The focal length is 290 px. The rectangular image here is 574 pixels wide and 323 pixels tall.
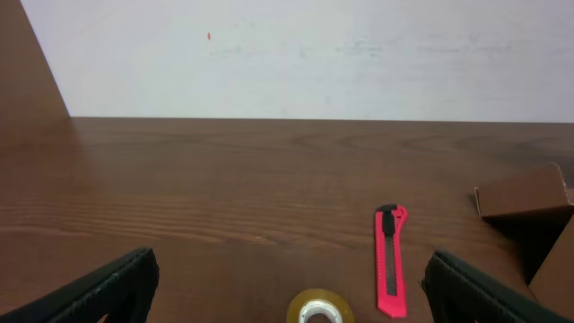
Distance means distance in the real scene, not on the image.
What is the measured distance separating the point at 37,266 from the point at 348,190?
1.211 feet

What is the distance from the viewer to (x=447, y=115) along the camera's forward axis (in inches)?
22.60

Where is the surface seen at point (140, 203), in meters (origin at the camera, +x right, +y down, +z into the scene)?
(-0.201, 0.056, 0.393)

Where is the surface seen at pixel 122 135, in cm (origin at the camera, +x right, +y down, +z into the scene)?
(-33.1, -5.4, 57.5)

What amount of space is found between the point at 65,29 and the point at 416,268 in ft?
2.271

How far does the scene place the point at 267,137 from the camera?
54.8cm

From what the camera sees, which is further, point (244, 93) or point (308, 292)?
point (244, 93)

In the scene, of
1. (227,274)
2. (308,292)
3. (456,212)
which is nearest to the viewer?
(308,292)

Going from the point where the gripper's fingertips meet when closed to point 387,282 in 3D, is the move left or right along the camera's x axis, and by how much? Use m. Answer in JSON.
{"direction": "right", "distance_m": 0.095}

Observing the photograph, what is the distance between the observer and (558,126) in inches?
22.13

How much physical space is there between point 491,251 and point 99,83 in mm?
713

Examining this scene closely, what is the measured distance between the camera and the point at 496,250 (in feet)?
1.007

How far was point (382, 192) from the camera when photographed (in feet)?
1.306

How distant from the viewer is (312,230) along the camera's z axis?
13.44 inches

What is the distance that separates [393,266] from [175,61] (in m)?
0.508

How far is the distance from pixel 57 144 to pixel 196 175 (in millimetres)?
319

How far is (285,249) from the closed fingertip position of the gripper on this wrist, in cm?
23.0

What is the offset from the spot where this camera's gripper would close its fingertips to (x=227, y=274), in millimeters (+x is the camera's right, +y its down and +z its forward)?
(-61, 79, 197)

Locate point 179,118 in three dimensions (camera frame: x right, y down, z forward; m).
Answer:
(-0.237, -0.094, 0.632)

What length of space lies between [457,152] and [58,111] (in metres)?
0.795

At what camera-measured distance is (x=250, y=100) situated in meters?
0.584

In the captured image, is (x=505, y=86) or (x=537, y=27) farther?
(x=505, y=86)

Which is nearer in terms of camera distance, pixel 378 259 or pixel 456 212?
pixel 378 259

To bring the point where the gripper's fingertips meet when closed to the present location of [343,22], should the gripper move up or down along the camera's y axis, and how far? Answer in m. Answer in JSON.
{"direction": "up", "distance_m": 0.271}

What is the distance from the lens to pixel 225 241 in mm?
329

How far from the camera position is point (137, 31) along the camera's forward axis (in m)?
0.526

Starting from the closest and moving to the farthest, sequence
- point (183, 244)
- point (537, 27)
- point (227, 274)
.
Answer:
point (227, 274)
point (183, 244)
point (537, 27)
